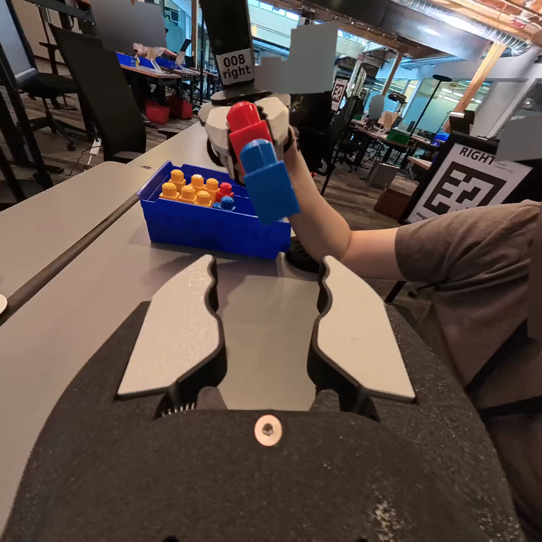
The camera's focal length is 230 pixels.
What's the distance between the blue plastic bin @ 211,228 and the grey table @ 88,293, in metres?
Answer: about 0.220 metres
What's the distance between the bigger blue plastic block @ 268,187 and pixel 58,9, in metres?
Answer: about 2.810 metres
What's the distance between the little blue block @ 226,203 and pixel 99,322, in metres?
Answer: about 0.296 metres
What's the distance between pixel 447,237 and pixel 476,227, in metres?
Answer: about 0.037 metres
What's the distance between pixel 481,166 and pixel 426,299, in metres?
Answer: about 1.476 metres
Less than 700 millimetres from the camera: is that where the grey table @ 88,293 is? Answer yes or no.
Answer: yes
